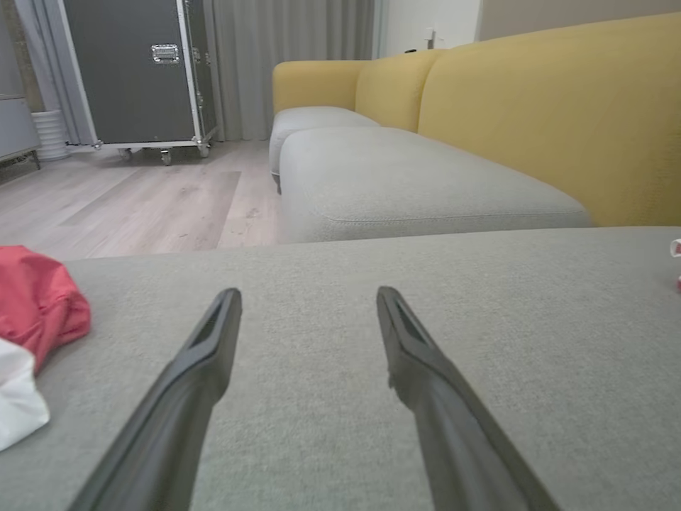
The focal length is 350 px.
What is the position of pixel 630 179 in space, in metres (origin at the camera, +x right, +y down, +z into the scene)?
(0.537, -0.142, 0.683)

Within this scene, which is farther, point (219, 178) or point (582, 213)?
point (219, 178)

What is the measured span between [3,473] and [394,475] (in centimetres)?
19.3

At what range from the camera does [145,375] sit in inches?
8.07

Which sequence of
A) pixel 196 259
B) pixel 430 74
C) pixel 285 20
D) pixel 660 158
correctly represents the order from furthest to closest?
pixel 285 20 > pixel 430 74 > pixel 660 158 > pixel 196 259

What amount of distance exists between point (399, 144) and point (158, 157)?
2.287 meters

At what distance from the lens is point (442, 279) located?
0.322 metres

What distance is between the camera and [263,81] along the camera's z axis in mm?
3294

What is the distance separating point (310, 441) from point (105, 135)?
2748 millimetres

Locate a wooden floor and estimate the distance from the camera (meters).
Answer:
[137, 199], 1.717 meters

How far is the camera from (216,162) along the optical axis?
249.8cm

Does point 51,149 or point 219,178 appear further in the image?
point 51,149

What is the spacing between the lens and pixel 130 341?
0.762 ft

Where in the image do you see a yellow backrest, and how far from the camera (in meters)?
(562, 106), 0.830 meters

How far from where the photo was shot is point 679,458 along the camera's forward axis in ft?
0.578

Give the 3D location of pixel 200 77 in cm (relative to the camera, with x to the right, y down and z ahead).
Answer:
(-100.4, -128.4, 243.7)

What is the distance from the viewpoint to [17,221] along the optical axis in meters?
1.423

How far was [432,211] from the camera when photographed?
637 millimetres

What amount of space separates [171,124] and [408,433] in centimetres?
261.6
